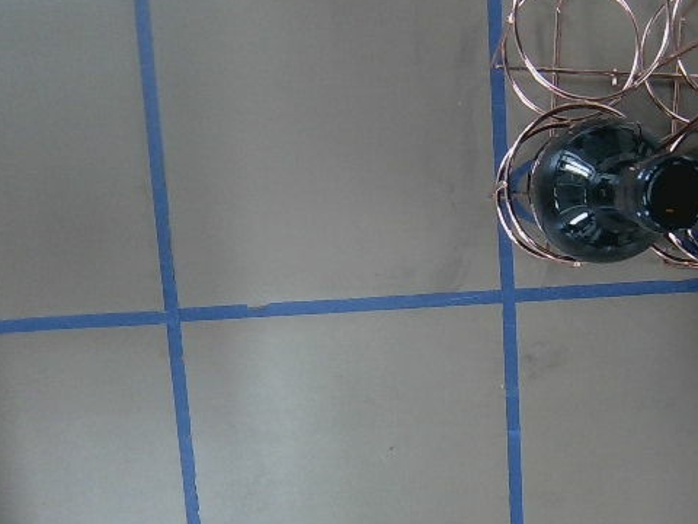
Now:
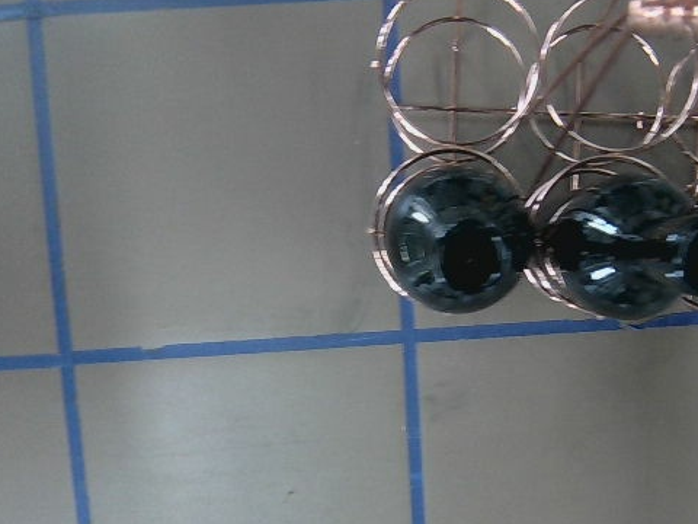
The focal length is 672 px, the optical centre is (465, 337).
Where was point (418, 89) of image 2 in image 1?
[522, 51]
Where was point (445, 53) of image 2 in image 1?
[548, 15]
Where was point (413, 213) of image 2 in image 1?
[565, 165]
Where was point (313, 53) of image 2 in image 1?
[420, 14]
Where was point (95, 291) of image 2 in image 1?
[202, 250]
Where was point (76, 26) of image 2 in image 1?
out of view
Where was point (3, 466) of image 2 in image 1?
[111, 422]
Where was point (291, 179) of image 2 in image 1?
[396, 140]
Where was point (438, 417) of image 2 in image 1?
[535, 375]
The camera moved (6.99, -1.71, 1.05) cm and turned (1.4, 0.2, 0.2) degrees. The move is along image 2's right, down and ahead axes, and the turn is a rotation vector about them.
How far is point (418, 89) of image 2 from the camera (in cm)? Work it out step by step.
Match in image 1: (522, 51)
Lens distortion: small
Corrected for the turn = (522, 51) rotated by (-1.4, -0.2, -0.2) degrees = (518, 70)
Disparity in x = 518 - 418 = 100 px
Pixels from centre = 518 - 465 = 53 px
Depth = (focal length * move right - pixels from centre * move ahead) / disparity = (672 * 6.99 - 53 * 1.05) / 100 = (4697.28 - 55.65) / 100 = 4641.63 / 100 = 46.4 cm
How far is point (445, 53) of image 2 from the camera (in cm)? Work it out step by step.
Match in image 1: (548, 15)
Lens distortion: small
Corrected for the turn = (548, 15) rotated by (-1.4, -0.2, -0.2) degrees = (544, 35)
Disparity in x = 544 - 445 = 99 px
Pixels from centre = 544 - 465 = 79 px
Depth = (focal length * move right - pixels from centre * move ahead) / disparity = (672 * 6.99 - 79 * 1.05) / 99 = (4697.28 - 82.95) / 99 = 4614.33 / 99 = 46.6 cm
